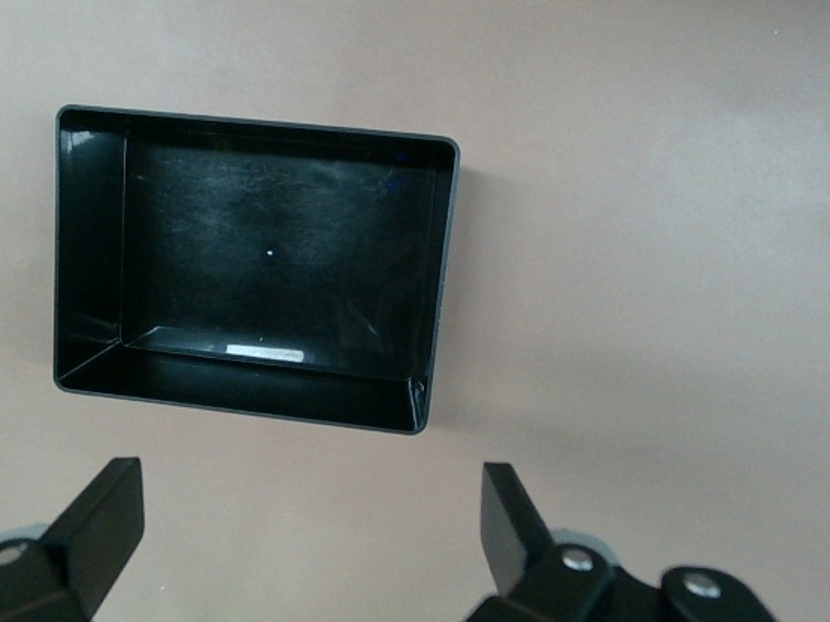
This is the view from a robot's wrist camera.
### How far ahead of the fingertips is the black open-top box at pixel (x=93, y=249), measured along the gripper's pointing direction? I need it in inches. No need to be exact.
14 inches more.

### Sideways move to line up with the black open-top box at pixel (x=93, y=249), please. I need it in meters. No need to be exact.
Something like 0.22 meters left.

